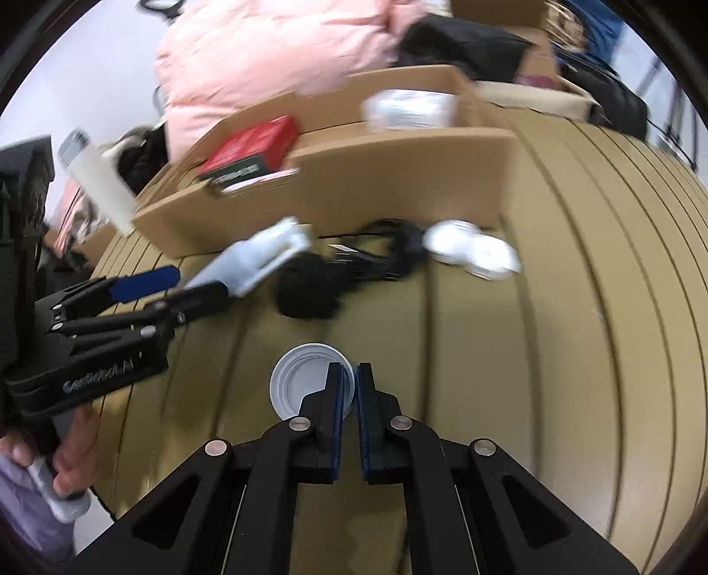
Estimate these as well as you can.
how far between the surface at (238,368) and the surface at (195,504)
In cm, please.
About 12.0 cm apart.
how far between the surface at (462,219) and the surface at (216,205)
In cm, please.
About 16.7 cm apart.
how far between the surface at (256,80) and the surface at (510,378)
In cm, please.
About 40.7 cm apart.
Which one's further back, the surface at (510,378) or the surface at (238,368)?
The surface at (238,368) is deeper.
